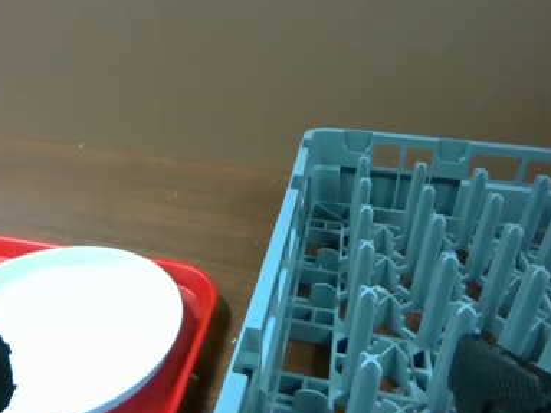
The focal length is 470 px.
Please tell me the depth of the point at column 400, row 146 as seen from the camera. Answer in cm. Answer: about 49.5 centimetres
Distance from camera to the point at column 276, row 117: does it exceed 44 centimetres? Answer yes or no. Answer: yes
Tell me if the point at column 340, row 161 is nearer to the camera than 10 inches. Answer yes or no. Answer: no
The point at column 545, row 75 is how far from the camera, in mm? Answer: about 539 millimetres
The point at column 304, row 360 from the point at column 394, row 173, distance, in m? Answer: about 0.239 metres
